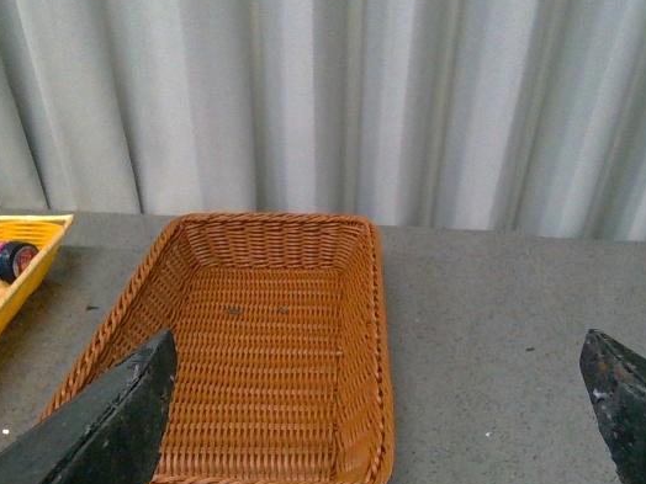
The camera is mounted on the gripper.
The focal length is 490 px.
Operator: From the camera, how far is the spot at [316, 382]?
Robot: 43.7 centimetres.
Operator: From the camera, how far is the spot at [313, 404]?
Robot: 41.6 centimetres.
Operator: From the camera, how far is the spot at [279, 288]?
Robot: 55.4 centimetres.
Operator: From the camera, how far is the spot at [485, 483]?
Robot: 37.1 centimetres.
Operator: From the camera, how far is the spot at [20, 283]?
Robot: 49.3 centimetres.
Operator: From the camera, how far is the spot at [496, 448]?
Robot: 39.5 centimetres.
